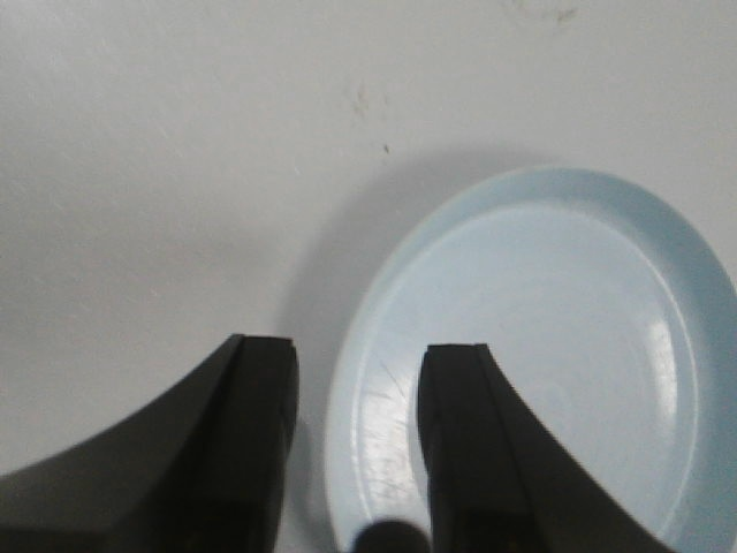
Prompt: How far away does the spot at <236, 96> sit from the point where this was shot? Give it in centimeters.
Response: 17.7

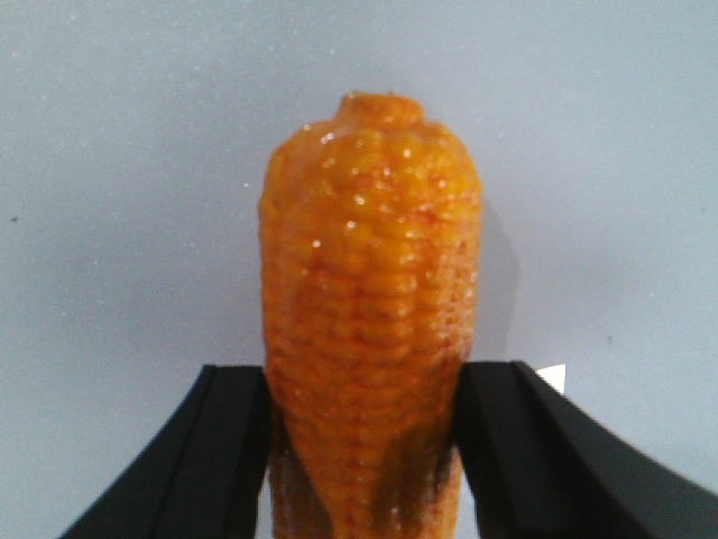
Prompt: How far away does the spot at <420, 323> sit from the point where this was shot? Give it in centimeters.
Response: 9.8

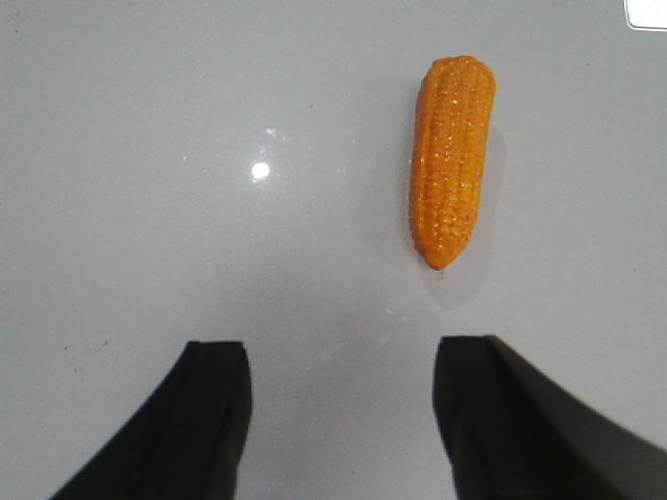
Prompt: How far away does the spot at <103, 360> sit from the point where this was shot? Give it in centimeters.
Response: 29.2

